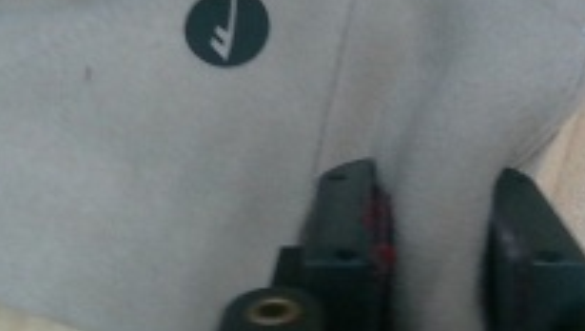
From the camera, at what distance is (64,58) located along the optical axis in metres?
0.126

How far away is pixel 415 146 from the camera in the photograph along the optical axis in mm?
97

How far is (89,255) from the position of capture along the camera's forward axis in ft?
0.377

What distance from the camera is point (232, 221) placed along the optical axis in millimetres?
110

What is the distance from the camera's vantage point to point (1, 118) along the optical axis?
4.94 inches

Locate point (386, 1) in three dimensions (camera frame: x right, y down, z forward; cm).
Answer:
(1.7, -3.0, 11.2)

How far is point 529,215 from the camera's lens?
0.081 metres

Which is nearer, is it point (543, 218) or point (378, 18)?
point (543, 218)

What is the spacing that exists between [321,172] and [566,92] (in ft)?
0.141

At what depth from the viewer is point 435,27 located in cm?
10.8

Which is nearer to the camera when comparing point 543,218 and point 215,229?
point 543,218

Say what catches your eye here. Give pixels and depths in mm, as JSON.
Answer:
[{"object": "round dark logo", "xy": [226, 27], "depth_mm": 119}, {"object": "cuff", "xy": [443, 138], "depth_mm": 95}]

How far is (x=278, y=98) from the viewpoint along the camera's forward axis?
0.372 ft

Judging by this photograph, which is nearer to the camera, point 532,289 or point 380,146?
point 532,289

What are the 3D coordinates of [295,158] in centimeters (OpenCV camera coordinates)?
(0.1, -0.1, 11.0)

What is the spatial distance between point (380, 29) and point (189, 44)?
0.036 metres

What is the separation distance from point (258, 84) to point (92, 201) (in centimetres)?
3.7

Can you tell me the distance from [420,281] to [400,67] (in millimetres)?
41
